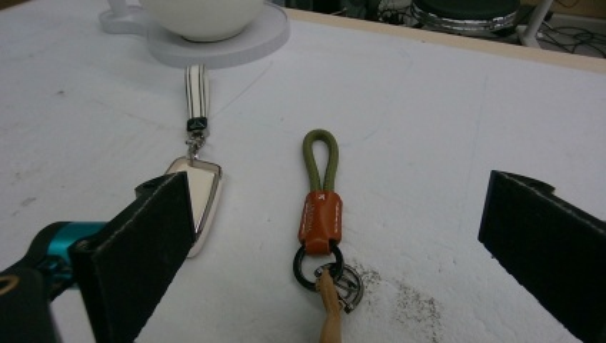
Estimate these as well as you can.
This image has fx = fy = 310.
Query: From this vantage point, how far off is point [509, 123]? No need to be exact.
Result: approximately 24 centimeters
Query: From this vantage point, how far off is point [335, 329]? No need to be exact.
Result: approximately 14 centimeters
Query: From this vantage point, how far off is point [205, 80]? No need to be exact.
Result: approximately 28 centimeters
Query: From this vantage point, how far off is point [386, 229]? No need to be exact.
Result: approximately 18 centimeters
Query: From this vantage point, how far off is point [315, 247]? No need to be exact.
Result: approximately 17 centimeters
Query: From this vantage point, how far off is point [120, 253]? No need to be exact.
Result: approximately 6 centimeters
